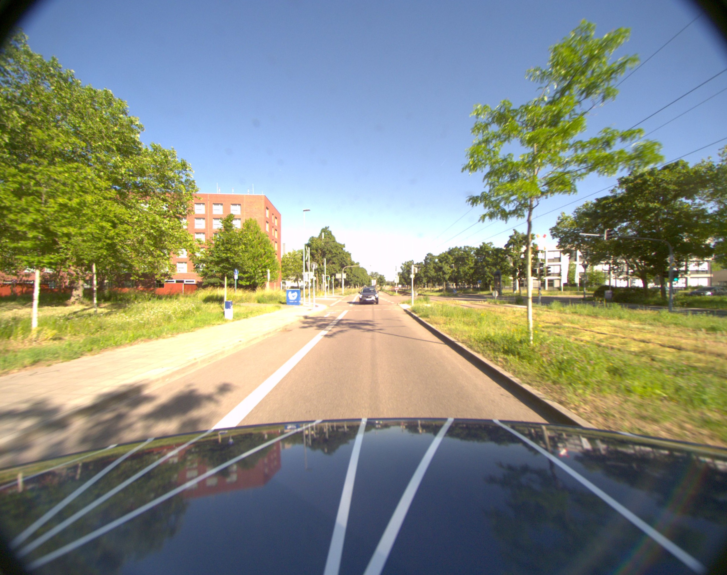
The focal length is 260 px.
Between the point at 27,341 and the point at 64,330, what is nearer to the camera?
the point at 27,341

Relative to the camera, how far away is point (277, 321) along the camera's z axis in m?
12.6

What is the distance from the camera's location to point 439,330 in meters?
8.39

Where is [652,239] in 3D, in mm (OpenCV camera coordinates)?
(25409, -4443, 22545)

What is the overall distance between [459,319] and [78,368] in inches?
425

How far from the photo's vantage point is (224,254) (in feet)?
48.5

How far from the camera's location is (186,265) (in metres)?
52.4

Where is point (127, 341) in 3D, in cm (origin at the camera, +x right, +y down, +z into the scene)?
(-661, 142, 711)

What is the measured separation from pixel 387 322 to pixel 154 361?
801cm

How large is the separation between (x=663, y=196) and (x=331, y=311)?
32356mm

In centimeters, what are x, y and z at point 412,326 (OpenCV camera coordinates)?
(189, 141, 1007)

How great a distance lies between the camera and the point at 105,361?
5757 mm

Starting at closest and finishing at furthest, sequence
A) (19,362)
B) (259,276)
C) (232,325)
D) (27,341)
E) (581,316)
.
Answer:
1. (19,362)
2. (27,341)
3. (232,325)
4. (581,316)
5. (259,276)

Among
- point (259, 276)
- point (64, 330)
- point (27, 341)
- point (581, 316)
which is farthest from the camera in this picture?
point (259, 276)

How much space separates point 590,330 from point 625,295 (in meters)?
25.9

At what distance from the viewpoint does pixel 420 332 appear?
8.69 metres

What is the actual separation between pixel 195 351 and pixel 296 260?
235 ft

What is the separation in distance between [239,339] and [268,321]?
437 cm

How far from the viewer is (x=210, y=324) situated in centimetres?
1059

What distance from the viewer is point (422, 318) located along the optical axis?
38.0 feet

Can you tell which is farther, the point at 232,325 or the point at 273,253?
the point at 273,253

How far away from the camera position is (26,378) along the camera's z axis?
15.3 feet

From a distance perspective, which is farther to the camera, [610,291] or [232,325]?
[610,291]
